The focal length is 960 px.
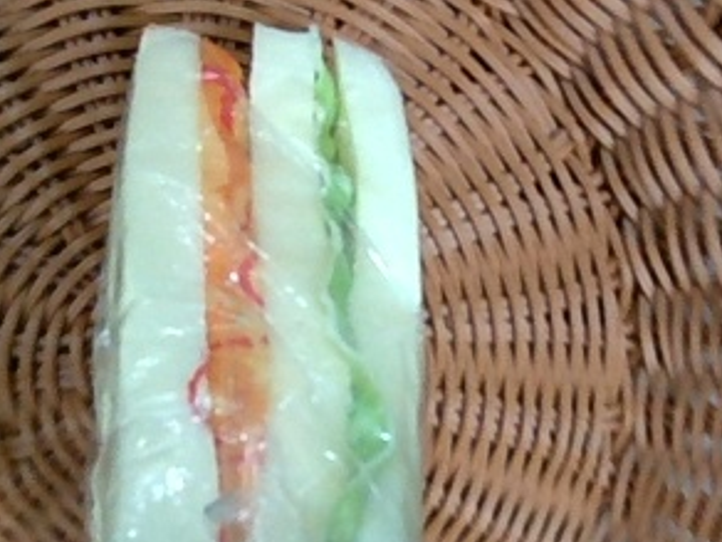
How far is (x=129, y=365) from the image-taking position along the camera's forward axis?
4.68 inches

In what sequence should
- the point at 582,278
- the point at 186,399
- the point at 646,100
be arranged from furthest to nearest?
the point at 582,278
the point at 646,100
the point at 186,399

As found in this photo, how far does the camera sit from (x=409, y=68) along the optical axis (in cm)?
22.3

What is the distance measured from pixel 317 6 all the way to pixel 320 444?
129 millimetres

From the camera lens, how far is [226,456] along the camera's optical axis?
0.12m

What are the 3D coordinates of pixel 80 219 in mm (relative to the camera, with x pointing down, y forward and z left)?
(-12, 226, 65)

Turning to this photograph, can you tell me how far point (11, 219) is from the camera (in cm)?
21.9

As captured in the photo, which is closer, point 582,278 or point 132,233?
point 132,233

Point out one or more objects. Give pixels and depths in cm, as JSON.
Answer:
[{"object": "basket", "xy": [641, 176], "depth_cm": 22.3}, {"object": "sandwich", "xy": [250, 449], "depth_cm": 11.8}]

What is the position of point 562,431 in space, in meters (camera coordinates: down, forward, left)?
(0.040, 0.237, -0.050)

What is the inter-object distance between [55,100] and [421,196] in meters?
0.09

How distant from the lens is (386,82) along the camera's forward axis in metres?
0.14

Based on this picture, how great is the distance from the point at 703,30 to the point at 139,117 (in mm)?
123

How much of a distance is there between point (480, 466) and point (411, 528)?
11.4cm

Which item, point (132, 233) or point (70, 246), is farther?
point (70, 246)

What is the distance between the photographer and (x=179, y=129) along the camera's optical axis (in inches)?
5.19

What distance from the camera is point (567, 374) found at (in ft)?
0.77

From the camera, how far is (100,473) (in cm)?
11.8
